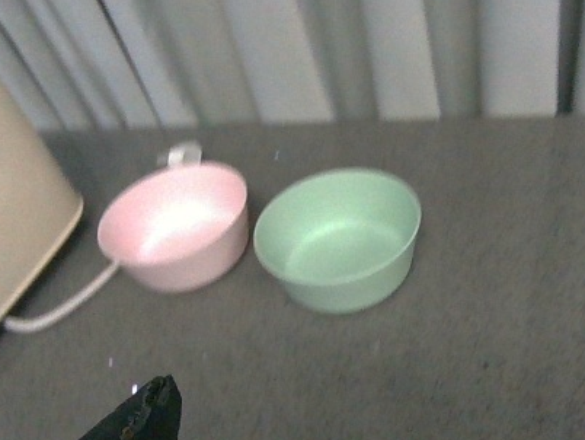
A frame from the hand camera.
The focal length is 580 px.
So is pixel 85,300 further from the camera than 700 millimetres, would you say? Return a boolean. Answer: false
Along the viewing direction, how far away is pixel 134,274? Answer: about 445 millimetres
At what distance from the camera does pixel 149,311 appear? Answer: about 446 millimetres
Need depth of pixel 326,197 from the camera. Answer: about 461 millimetres
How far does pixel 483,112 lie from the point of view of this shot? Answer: about 560 millimetres
